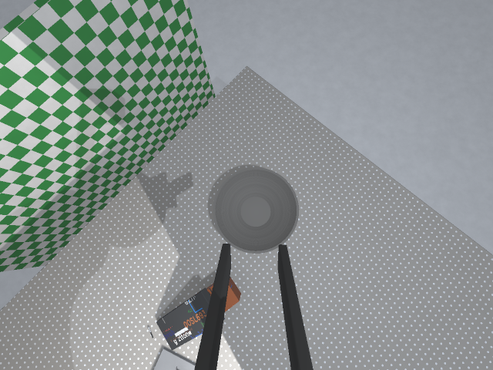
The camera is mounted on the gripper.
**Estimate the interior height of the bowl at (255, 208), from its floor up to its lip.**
roughly 58 millimeters

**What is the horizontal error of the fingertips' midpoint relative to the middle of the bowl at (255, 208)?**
roughly 68 millimeters

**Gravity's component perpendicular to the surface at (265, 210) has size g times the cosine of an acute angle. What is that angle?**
roughly 0 deg

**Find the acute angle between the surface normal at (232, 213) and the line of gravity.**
roughly 44 deg

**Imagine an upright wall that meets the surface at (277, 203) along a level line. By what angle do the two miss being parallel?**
roughly 46 deg

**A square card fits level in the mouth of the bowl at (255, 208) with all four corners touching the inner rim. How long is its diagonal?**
roughly 174 millimeters

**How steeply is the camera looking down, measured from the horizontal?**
roughly 78 deg

